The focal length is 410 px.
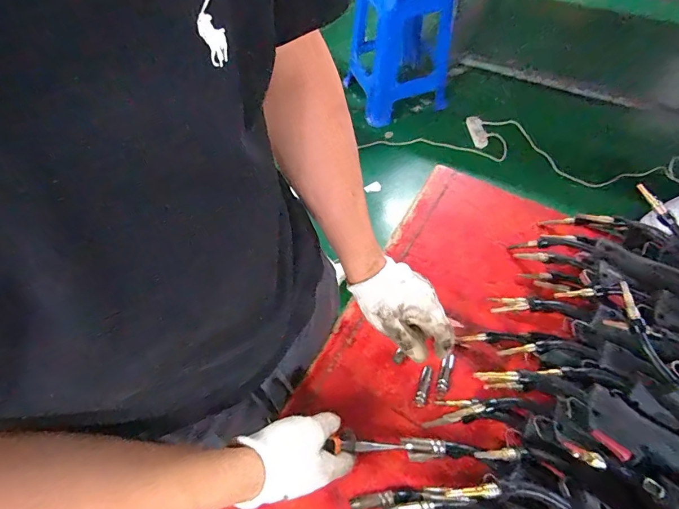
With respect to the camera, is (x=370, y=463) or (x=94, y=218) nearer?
(x=94, y=218)

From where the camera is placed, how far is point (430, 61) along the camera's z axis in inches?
68.28

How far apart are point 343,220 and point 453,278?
0.26 metres

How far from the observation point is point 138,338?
318mm

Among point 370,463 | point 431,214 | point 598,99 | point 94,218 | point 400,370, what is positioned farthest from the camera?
point 598,99

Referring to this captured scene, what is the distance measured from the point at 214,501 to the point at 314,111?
0.37 meters

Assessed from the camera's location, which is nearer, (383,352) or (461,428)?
(461,428)

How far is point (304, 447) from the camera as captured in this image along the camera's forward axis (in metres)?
0.42

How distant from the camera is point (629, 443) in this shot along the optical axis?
16.44 inches

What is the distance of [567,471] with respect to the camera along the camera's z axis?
446 millimetres

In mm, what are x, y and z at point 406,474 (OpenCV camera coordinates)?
(81, 268, 502)

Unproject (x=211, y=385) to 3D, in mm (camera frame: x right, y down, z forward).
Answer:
(-118, 121, 382)

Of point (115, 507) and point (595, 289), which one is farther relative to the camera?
point (595, 289)

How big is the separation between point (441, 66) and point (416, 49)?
5.14 inches

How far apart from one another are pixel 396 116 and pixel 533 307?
1.59 metres

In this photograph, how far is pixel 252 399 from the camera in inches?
18.19

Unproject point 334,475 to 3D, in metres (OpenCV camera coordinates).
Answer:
(-0.005, 0.236, 0.442)

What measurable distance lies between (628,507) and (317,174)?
18.18 inches

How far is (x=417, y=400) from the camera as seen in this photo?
549 millimetres

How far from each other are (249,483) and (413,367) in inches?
10.78

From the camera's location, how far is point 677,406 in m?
0.44

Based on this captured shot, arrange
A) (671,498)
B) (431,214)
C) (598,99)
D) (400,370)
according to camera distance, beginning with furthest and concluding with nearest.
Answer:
(598,99) → (431,214) → (400,370) → (671,498)

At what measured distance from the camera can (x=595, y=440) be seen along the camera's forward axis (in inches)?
17.01
